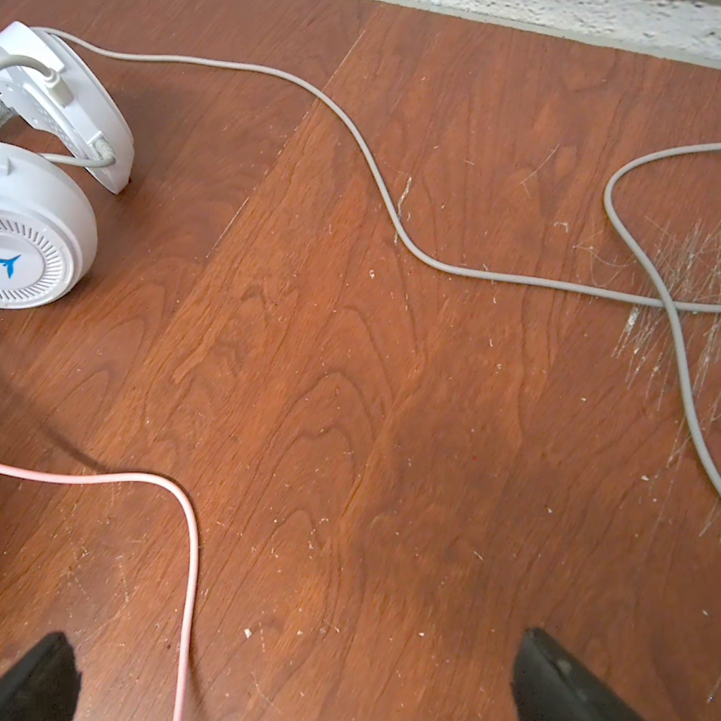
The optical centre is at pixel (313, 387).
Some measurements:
Question: Measured from the camera, what are the coordinates of the white earcup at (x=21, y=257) along x right, y down, z forward? Please use meters.
Answer: [-0.151, -0.067, 0.265]

